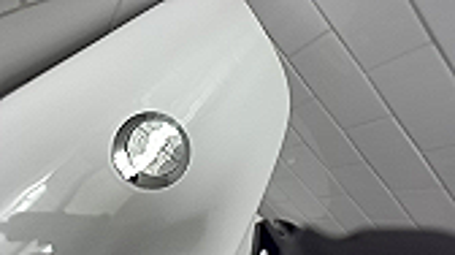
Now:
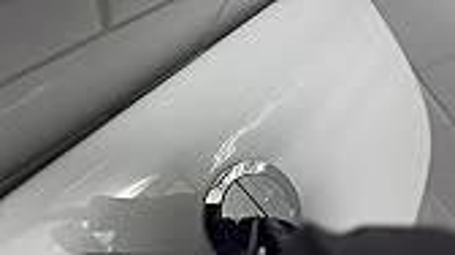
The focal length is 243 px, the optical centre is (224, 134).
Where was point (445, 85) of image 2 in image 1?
[303, 68]
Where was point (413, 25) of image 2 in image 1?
[279, 21]
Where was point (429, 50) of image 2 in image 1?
[291, 41]
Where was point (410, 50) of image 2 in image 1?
[279, 40]
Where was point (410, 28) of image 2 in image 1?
[278, 23]
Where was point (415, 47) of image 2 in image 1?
[283, 38]
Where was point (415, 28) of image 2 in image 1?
[281, 23]
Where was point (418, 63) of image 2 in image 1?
[285, 51]
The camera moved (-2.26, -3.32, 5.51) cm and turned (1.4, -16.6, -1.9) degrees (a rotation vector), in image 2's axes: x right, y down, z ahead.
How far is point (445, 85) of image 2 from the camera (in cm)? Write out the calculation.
Match in image 1: (303, 68)
Lens distortion: small
Corrected for the turn = (303, 68) rotated by (-1.4, 16.6, 1.9) degrees = (393, 69)
Parallax in x = 393 - 445 = -52 px
Pixels from centre = 393 - 224 = 169 px
Depth = (focal length * move right - pixels from centre * move ahead) / parallax = (243 * (-2.26) - 169 * 5.51) / (-52) = (-549.18 - 931.19) / (-52) = -1480.37 / (-52) = 28.5 cm
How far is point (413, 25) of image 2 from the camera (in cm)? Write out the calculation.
Match in image 1: (279, 21)
Lens distortion: small
Corrected for the turn = (279, 21) rotated by (-1.4, 16.6, 1.9) degrees = (364, 18)
Parallax in x = 364 - 413 = -49 px
Pixels from centre = 364 - 224 = 140 px
Depth = (focal length * move right - pixels from centre * move ahead) / parallax = (243 * (-2.26) - 140 * 5.51) / (-49) = (-549.18 - 771.4) / (-49) = -1320.58 / (-49) = 27.0 cm
